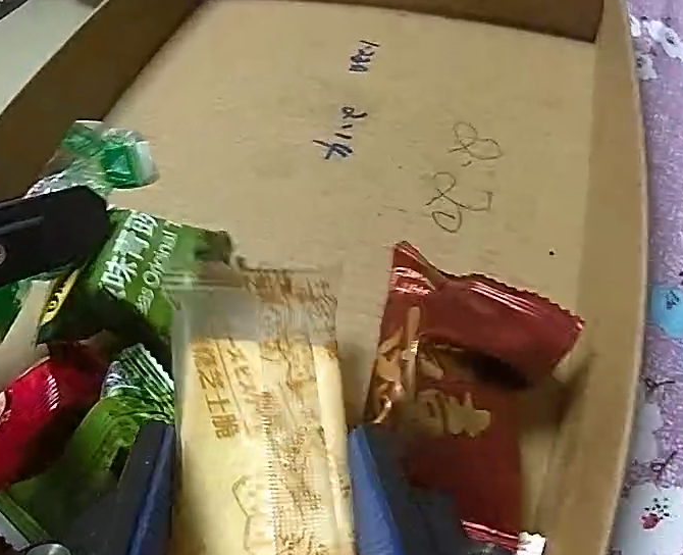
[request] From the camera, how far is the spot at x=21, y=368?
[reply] 6.9 in
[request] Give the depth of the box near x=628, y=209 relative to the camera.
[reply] 6.0 in
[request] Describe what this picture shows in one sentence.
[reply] A gripper with blue-edged jaws is positioned around a pale yellow snack pack in an open cardboard box that also holds red and green wrapped packs.
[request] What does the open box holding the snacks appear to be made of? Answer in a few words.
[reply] Brown cardboard
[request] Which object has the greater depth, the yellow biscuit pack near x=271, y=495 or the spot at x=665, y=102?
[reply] The spot at x=665, y=102
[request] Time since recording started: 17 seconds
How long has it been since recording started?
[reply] It has been 17 seconds since recording started.
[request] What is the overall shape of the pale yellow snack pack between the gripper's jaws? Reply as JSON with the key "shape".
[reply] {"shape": "rectangular"}
